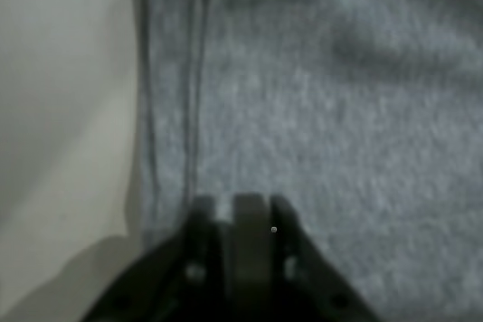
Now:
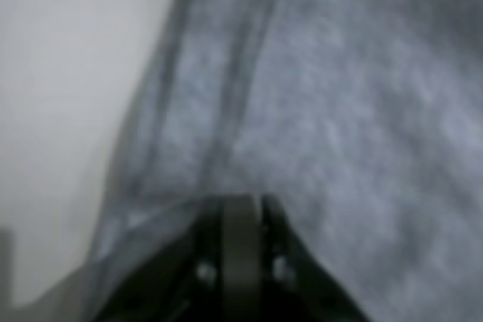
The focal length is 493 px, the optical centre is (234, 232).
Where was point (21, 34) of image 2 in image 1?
out of view
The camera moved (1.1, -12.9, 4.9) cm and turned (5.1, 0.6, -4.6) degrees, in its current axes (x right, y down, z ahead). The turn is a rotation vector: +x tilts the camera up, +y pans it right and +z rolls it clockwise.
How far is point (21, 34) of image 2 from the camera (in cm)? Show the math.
Match in image 1: out of view, so can't triangulate
Depth ~ 11.2 cm
